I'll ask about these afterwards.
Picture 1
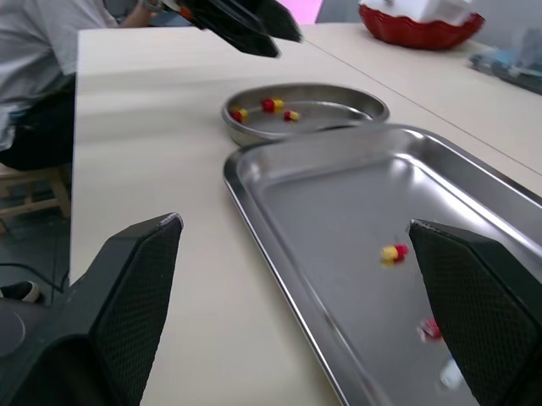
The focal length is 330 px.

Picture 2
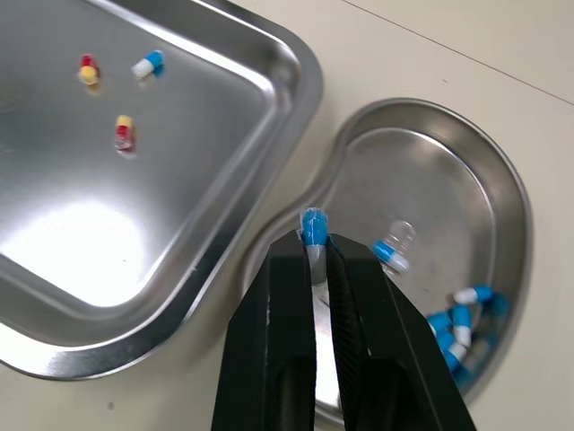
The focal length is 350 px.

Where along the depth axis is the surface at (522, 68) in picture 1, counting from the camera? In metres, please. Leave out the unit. 0.506
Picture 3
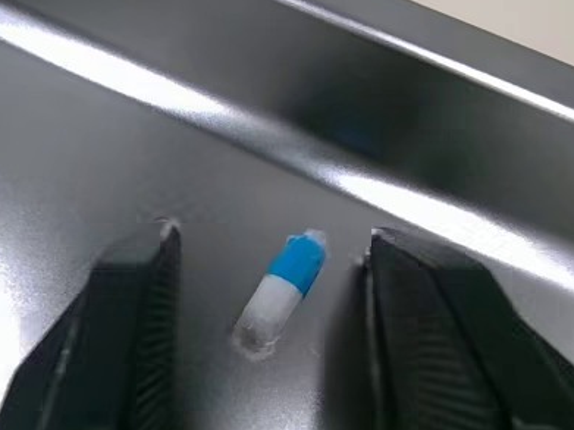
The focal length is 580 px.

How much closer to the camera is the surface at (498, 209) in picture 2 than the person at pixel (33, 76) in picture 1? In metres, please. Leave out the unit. 0.681
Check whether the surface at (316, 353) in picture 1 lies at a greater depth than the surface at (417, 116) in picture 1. nope
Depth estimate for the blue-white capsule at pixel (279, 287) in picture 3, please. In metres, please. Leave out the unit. 0.097
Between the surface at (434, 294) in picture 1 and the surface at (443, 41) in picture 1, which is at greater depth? surface at (443, 41) in picture 1
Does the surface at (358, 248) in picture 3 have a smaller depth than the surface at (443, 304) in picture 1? nope
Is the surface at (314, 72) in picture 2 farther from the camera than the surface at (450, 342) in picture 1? yep
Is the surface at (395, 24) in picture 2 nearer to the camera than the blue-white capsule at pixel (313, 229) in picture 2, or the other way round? blue-white capsule at pixel (313, 229) in picture 2
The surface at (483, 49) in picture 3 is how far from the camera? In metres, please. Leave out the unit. 0.098
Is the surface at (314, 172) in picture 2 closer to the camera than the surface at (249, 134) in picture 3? nope
